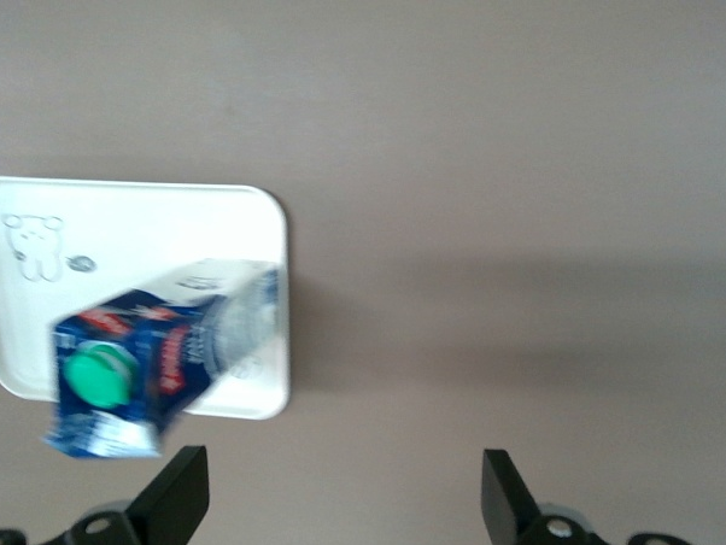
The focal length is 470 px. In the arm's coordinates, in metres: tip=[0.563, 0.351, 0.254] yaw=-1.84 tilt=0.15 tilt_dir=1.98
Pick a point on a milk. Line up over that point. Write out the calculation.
Milk: at (159, 350)
Spot straight below the gripper: (400, 296)
Gap right in the image ≈ -0.121 m
Gap up in the image ≈ 0.008 m (as if seen from straight overhead; perspective puts the point's pixel below the landing spot)
Image right, in the arm's axes = (cos(yaw), sin(yaw)) = (cos(-1.84), sin(-1.84)) = (-0.266, -0.964)
Image up, in the arm's axes = (-sin(yaw), cos(yaw)) = (0.964, -0.266)
Move = gap right × image right + gap up × image up = -0.121 × (-0.266, -0.964) + 0.008 × (0.964, -0.266) = (0.040, 0.115) m
Goal = tip + move = (0.563, 0.351) + (0.040, 0.115) = (0.603, 0.466) m
Length of the move = √(0.040² + 0.115²) = 0.122 m
Already lined up (within 0.02 m)? 0.122 ≥ 0.02, so no
